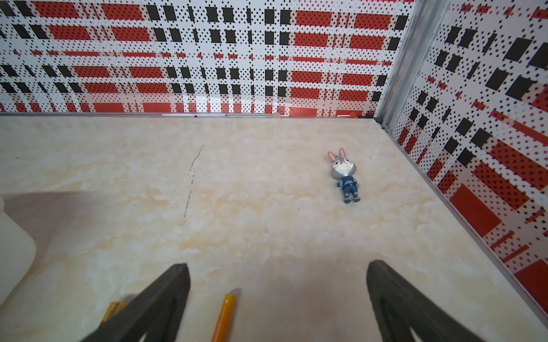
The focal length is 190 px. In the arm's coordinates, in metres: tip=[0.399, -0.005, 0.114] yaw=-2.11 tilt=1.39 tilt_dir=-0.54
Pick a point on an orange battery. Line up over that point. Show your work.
Orange battery: at (225, 313)
Going straight down, the gripper lands at: (274, 341)
Error right in the image ≈ -0.041 m
Error up in the image ≈ 0.014 m
Image right, in the arm's axes = (cos(yaw), sin(yaw)) = (cos(-2.11), sin(-2.11)) = (-0.513, -0.858)
Image up, in the arm's axes = (-sin(yaw), cos(yaw)) = (0.858, -0.513)
Move = error right × image right + error up × image up = -0.041 × (-0.513, -0.858) + 0.014 × (0.858, -0.513) = (0.033, 0.028) m
New position = tip + move = (0.399, -0.005) + (0.033, 0.028) = (0.432, 0.023) m
Distance to move = √(0.033² + 0.028²) = 0.043 m
Lined up before moving (within 0.02 m)? 0.043 ≥ 0.02, so no
